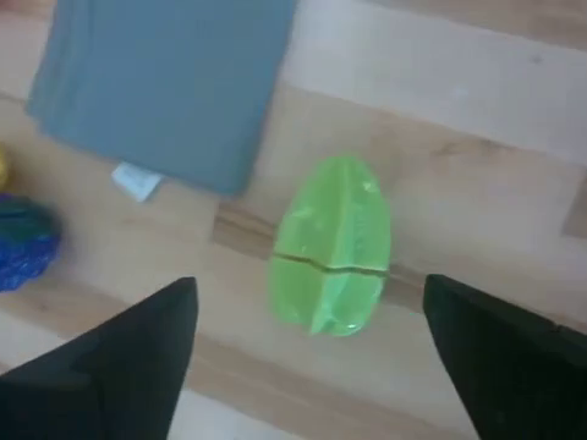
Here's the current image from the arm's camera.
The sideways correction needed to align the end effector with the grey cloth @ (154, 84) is 69 millimetres to the left.
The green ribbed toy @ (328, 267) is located 54 millimetres from the end effector's fingertips.
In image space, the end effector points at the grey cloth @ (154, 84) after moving up.
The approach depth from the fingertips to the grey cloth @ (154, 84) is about 107 millimetres.
